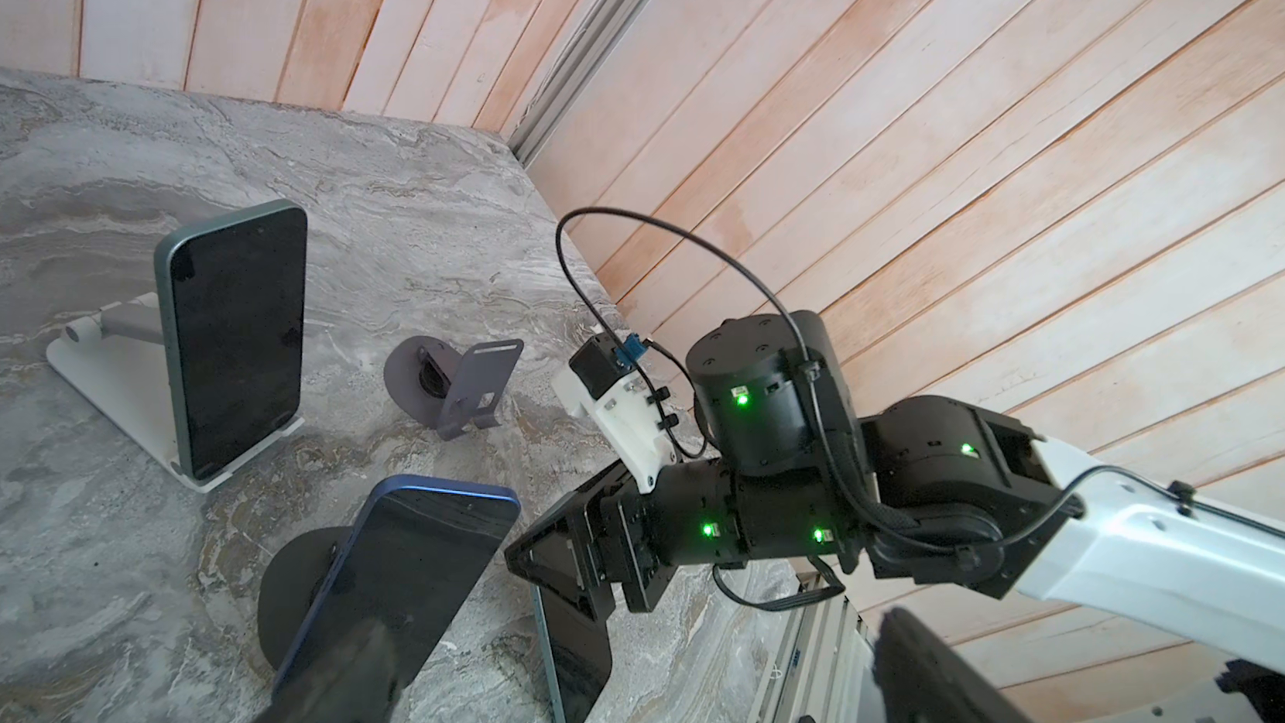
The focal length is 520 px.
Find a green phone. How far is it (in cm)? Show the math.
Pixel: (232, 263)
Edge pixels: (165, 349), (302, 332)
Apparent size = √((302 - 165)² + (349 - 332)²) = 138 px
Physical size ≈ 6.9 cm
Distance = focal length × physical size / apparent size = 520 × 6.9 / 138 = 26.0 cm
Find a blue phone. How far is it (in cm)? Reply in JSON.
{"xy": [428, 531], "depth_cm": 24.0}
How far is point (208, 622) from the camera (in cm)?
27.6
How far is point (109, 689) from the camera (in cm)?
24.1
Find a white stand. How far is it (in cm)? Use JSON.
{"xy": [108, 366], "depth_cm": 29.6}
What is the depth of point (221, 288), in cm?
24.3
